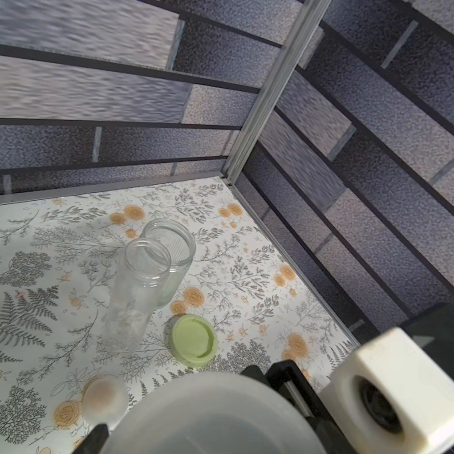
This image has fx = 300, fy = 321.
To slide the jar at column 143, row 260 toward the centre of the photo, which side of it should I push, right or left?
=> Left
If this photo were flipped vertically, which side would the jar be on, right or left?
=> Left
